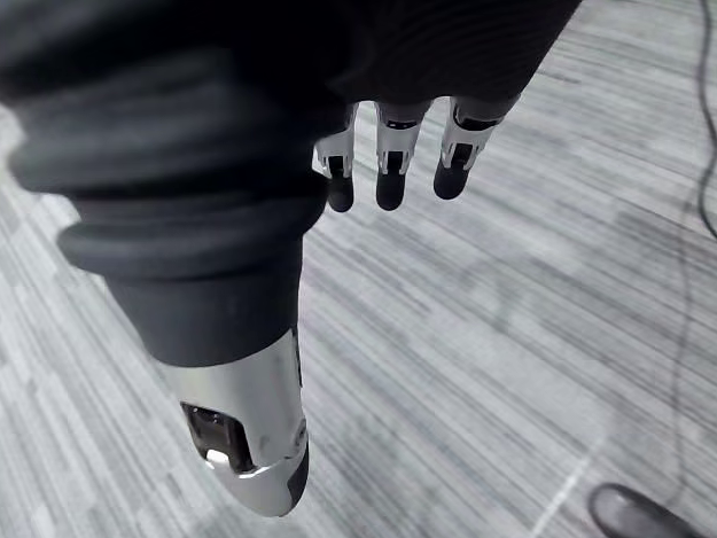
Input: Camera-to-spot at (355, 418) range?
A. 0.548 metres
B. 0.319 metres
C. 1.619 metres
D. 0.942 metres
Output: A. 0.548 metres
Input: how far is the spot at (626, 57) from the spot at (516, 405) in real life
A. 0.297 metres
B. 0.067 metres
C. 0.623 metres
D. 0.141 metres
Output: C. 0.623 metres
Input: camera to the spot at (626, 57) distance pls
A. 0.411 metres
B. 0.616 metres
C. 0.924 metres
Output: B. 0.616 metres
